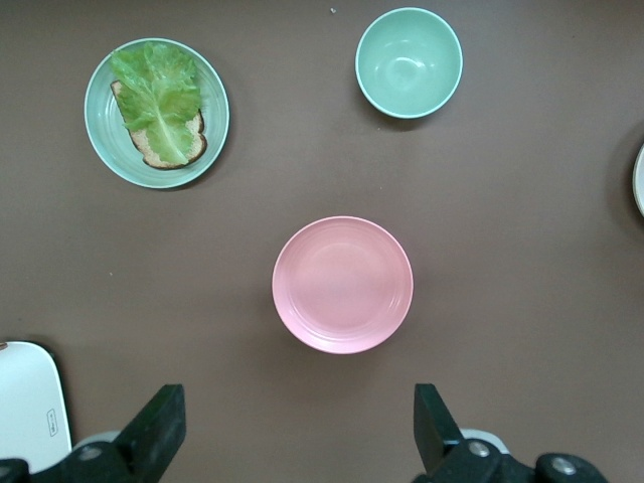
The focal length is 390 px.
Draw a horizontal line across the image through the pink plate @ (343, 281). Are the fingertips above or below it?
below
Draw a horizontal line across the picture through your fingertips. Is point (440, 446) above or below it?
below
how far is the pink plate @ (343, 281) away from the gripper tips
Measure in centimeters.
40.6cm
